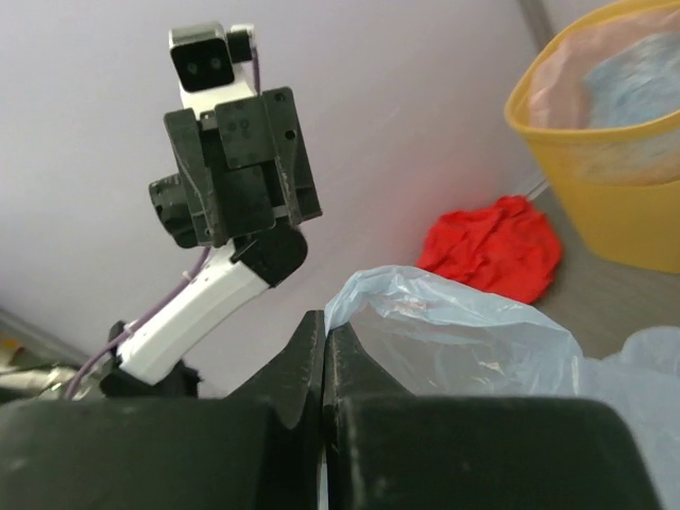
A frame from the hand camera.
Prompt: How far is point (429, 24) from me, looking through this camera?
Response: It's 0.773 meters away.

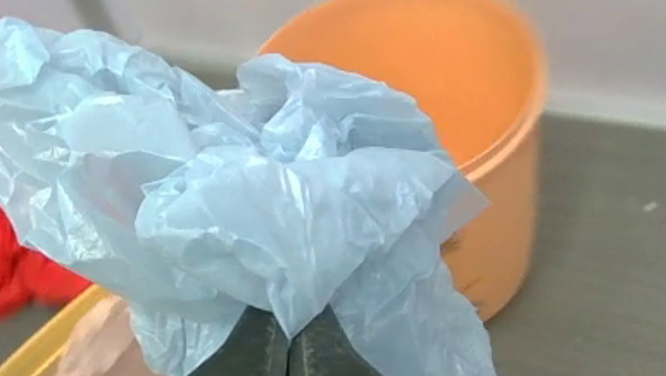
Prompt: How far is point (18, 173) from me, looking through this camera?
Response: It's 0.146 meters away.

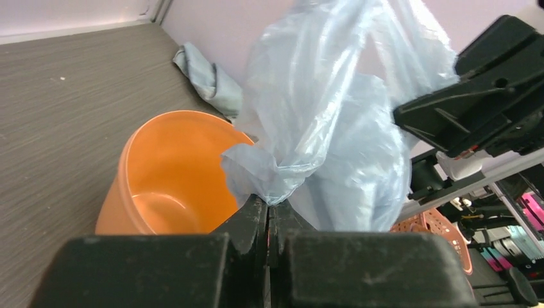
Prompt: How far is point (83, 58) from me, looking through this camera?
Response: It's 0.648 meters away.

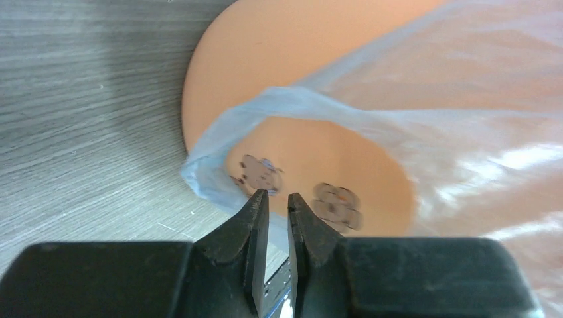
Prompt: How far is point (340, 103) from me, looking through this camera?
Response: It's 0.121 meters away.

